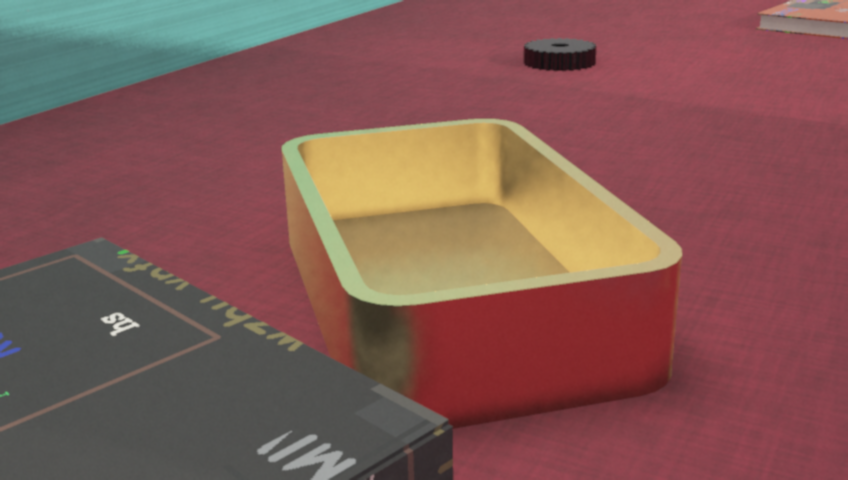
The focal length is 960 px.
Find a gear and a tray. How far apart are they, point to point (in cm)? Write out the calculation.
Gear: pixel (559, 54), depth ~ 49.7 cm
Tray: pixel (475, 234), depth ~ 29.1 cm
Difference across the image ~ 10.9 cm
Depth difference = 49.7 - 29.1 = 20.6 cm
Total distance = sqrt(difference across the image**2 + depth difference**2) = sqrt(10.9**2 + 20.6**2) = 23.3 cm
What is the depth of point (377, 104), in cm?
44.6
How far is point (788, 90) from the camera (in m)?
0.45
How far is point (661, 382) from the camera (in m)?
0.21
